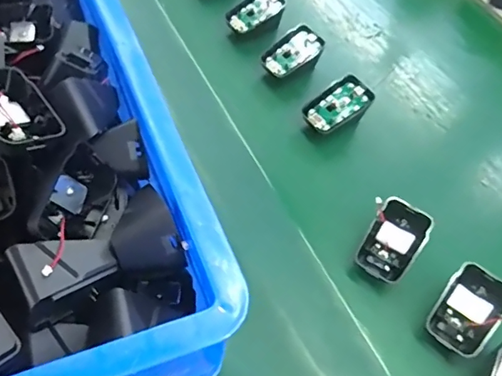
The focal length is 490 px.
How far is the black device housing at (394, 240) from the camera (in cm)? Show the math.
Endpoints: (408, 204), (377, 280)
True size ≈ 7.2 cm
Apparent size = √((408 − 377)² + (280 − 204)²) = 82 px
Depth = focal length × true size ÷ apparent size = 490 × 7.2 ÷ 82 = 43.0 cm
